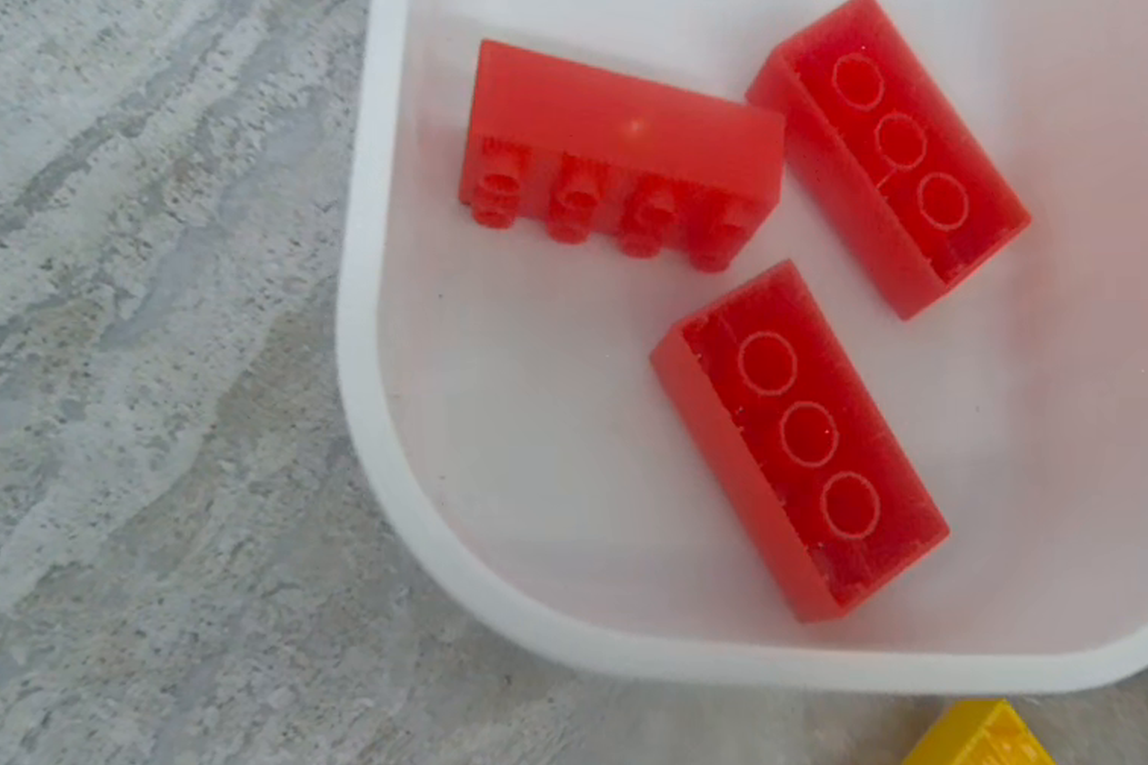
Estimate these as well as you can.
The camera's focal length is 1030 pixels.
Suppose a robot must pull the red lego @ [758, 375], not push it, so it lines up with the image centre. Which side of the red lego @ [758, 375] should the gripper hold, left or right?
left
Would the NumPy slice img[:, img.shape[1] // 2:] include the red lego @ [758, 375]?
yes
